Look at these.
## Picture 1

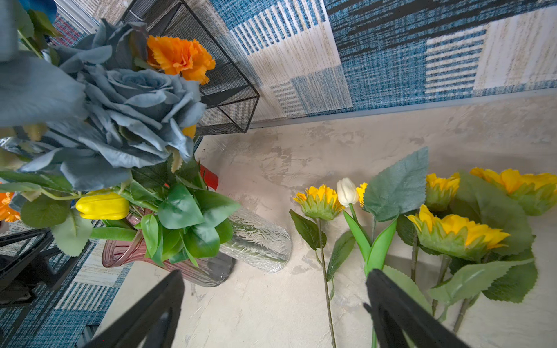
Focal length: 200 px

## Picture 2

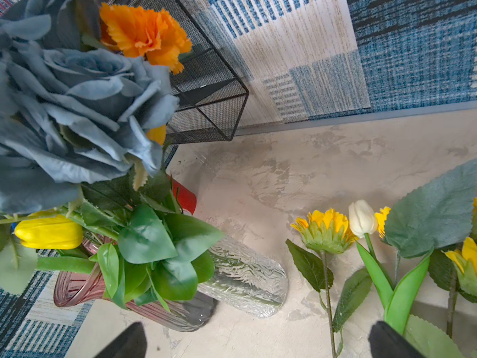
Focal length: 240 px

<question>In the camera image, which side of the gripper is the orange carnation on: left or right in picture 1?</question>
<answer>left</answer>
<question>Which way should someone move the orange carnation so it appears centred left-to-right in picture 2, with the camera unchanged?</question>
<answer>right</answer>
